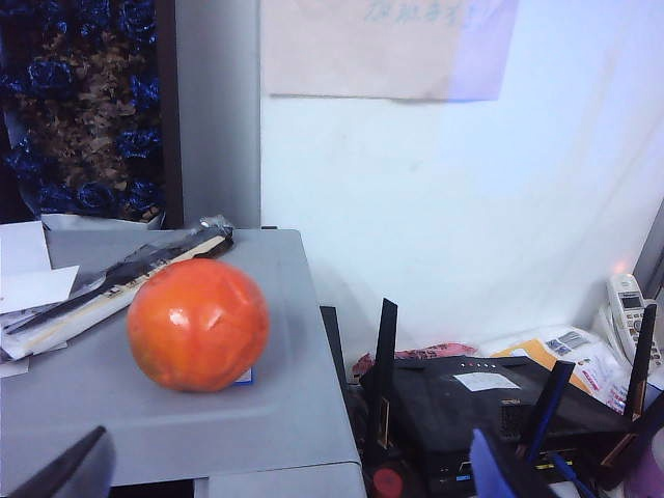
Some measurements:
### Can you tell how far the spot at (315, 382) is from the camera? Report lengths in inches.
It's 11.6 in away.

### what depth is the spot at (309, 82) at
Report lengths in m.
It's 0.543 m away.

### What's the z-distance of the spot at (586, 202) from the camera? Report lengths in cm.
It's about 68.9 cm away.

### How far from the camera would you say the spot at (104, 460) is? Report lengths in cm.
Close to 8.7 cm.

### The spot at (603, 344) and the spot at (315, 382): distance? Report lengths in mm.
Close to 613 mm.

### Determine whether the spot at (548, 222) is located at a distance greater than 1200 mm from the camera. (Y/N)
N

